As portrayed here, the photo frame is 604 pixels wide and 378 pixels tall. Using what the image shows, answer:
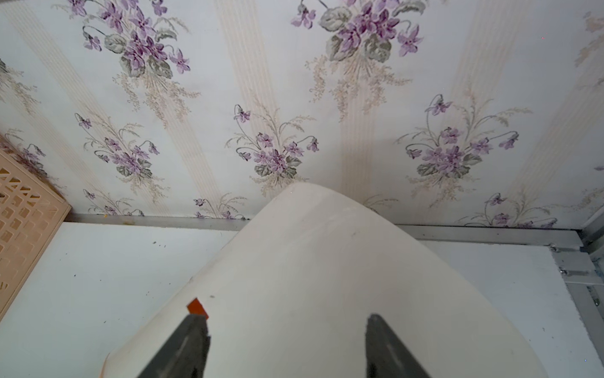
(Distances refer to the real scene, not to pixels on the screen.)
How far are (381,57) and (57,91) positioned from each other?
392 mm

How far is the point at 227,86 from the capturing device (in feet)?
1.008

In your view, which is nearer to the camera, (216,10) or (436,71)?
(216,10)

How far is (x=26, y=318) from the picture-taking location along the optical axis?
41.8cm

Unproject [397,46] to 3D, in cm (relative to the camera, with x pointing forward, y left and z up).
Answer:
(26.4, -8.8, 12.3)

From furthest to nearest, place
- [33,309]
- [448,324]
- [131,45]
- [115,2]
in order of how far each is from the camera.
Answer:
[33,309] > [131,45] > [115,2] > [448,324]

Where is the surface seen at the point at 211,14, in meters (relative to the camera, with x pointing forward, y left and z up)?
(0.250, 0.085, 0.152)

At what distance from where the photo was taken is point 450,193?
410 mm

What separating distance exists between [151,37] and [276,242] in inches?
9.46

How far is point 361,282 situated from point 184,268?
1.182 ft

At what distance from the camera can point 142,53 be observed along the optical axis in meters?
0.284

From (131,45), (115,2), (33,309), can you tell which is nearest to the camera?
(115,2)

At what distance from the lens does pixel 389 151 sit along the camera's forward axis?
362 mm

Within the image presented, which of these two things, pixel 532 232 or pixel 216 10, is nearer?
pixel 216 10

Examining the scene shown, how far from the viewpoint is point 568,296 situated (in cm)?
37.8

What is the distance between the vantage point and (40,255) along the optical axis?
1.558ft

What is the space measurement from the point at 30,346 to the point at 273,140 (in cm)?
44.7

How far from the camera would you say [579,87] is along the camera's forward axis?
283 millimetres

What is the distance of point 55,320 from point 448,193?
59.6 centimetres

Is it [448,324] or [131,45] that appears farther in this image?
[131,45]

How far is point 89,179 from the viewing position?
464 mm

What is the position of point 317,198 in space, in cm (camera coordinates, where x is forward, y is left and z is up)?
(19.5, -1.0, -0.5)

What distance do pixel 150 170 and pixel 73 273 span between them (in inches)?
8.33
